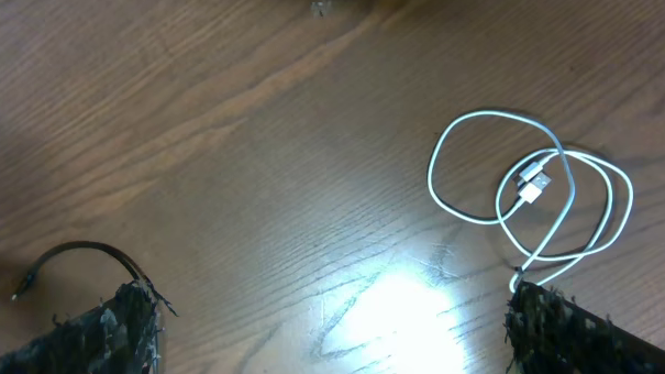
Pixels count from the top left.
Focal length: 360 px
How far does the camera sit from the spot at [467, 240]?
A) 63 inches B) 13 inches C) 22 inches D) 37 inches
B
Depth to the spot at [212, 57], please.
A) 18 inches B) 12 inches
B
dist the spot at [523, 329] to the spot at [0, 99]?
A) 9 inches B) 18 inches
B
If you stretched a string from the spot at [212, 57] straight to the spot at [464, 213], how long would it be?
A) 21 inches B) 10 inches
B
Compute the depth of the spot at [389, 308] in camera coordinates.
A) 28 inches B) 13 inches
B
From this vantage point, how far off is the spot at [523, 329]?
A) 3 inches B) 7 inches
A
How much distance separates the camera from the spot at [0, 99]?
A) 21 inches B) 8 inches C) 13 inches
C
